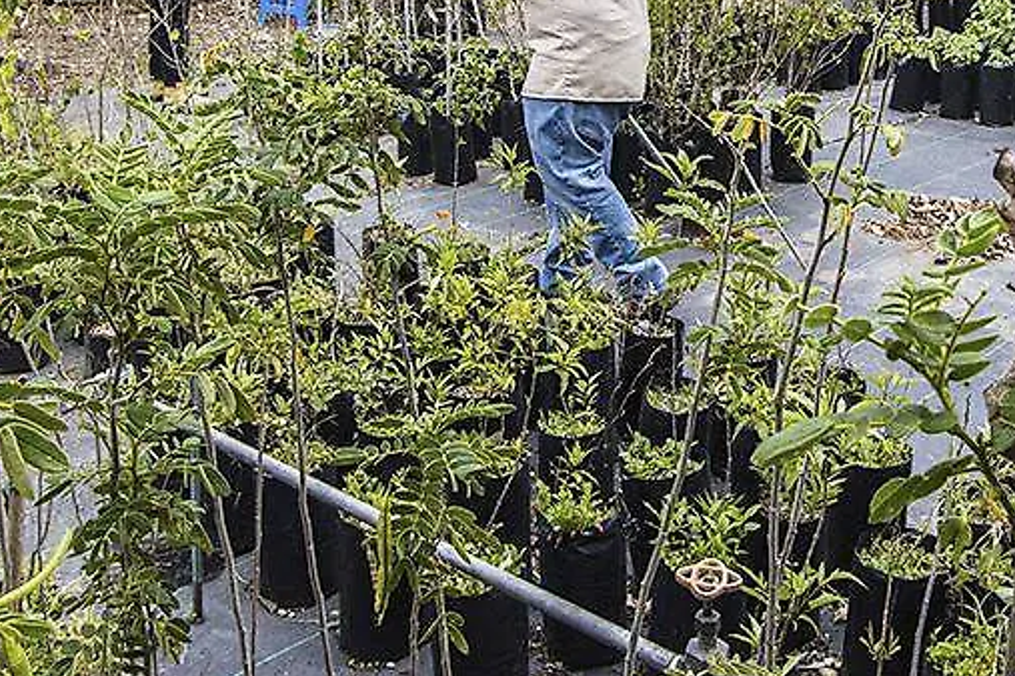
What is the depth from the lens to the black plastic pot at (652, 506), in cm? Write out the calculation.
Edge pixels: (640, 476), (640, 574)
True size parallel to the image plane ≈ 20.0 cm
Size in pixels = 574 - 476 = 98 px
Focal length ≈ 1470 px
Distance = focal length × true size / size in pixels = 1470 × 20.0 / 98 = 300.0 cm
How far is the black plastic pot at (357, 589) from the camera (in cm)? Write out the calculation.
Edge pixels: (353, 524), (356, 663)
True size parallel to the image plane ≈ 26.7 cm
Size in pixels = √((356 - 353)² + (663 - 524)²) = 139 px
Distance = focal length × true size / size in pixels = 1470 × 26.7 / 139 = 282.4 cm
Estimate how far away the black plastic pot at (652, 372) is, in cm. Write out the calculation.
Edge pixels: (642, 318), (642, 429)
True size parallel to the image plane ≈ 27.5 cm
Size in pixels = 429 - 318 = 111 px
Distance = focal length × true size / size in pixels = 1470 × 27.5 / 111 = 364.2 cm
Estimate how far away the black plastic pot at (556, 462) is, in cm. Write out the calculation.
Edge pixels: (535, 458), (617, 458)
True size parallel to the image plane ≈ 18.3 cm
Size in pixels = 617 - 535 = 82 px
Distance = focal length × true size / size in pixels = 1470 × 18.3 / 82 = 328.1 cm
